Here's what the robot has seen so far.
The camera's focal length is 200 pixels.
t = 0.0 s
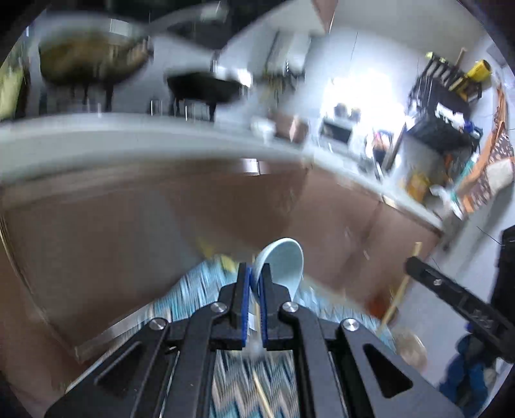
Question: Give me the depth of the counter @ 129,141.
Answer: Around 7.5 in.

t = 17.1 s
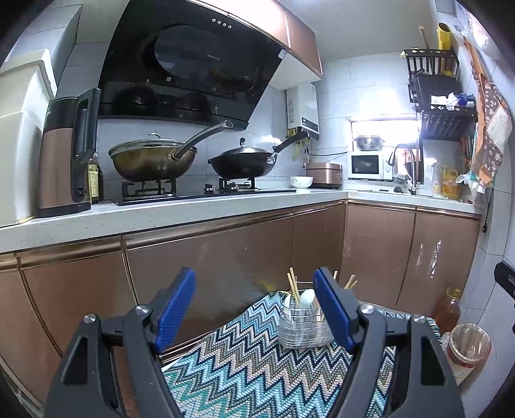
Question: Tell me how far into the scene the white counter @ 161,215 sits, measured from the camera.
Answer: Around 14.5 in.

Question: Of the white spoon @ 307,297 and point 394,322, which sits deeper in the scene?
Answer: The white spoon @ 307,297.

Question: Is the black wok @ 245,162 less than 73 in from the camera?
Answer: Yep.

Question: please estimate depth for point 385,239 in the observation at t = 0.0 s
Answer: Around 35.8 in.

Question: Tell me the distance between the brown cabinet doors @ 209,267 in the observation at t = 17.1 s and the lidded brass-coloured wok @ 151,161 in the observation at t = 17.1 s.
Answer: Around 14.0 in.

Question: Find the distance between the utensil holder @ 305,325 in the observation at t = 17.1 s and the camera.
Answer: Around 14.5 in.

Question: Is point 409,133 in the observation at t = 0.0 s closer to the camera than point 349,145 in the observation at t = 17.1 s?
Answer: Yep.

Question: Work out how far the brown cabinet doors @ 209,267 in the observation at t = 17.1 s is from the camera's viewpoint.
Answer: Around 18.5 in.

